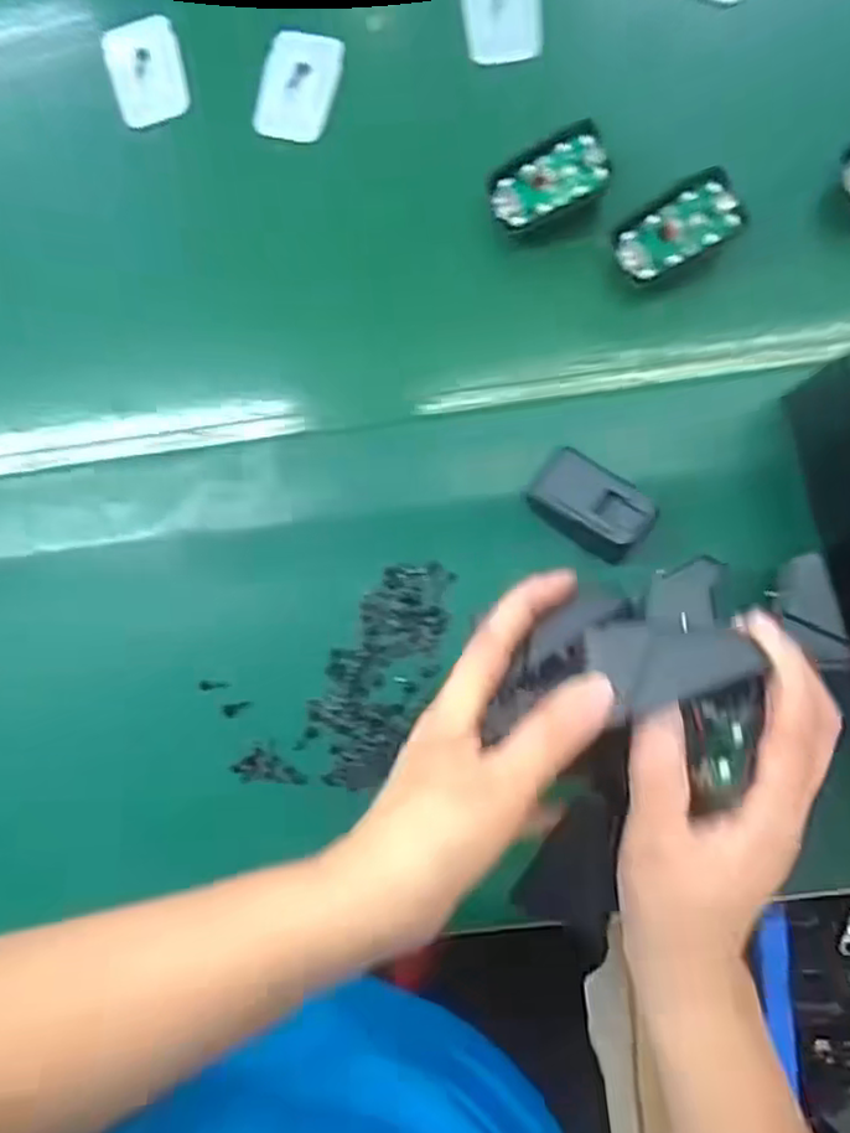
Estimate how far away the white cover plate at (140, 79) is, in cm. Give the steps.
Endpoints: (133, 21), (165, 123)
Physical size ≈ 6.8 cm
Apparent size = sqrt((165 - 133)^2 + (123 - 21)^2) = 107 px
Focal length ≈ 780 px
Distance = focal length * physical size / apparent size = 780 * 6.8 / 107 = 49.6 cm
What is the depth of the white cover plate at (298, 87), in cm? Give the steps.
Endpoints: (310, 33), (286, 142)
Physical size ≈ 7.1 cm
Apparent size = sqrt((310 - 286)^2 + (142 - 33)^2) = 112 px
Distance = focal length * physical size / apparent size = 780 * 7.1 / 112 = 49.4 cm
